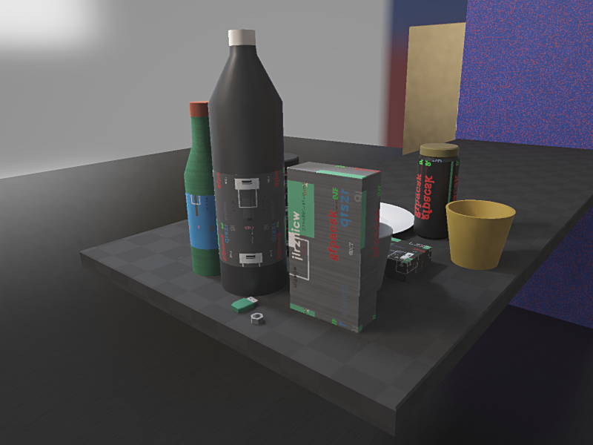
In this image, the depth of the bottle at column 248, row 172 is roughly 52.4 cm.
Comparing the box at column 333, row 242 with the jar at column 435, row 188, the nearer to the camera is the box.
The box at column 333, row 242 and the bottle at column 248, row 172 are 13.1 cm apart.
From where the picture was taken, the plug at column 244, row 304 is about 53.9 cm away.
The spot at pixel column 107, row 289 and the jar at column 435, row 188 sit about 172.1 cm from each other.
